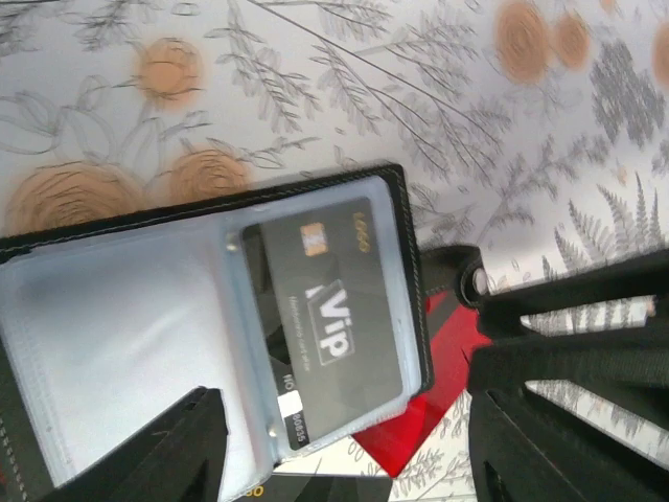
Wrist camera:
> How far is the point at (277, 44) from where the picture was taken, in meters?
0.162 m
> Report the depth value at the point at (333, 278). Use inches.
6.7 in
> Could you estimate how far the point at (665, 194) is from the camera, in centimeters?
30.6 cm
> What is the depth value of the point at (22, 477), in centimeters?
13.1 cm
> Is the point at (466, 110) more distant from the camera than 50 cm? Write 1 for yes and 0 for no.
0
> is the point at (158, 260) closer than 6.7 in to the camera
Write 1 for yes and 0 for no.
1
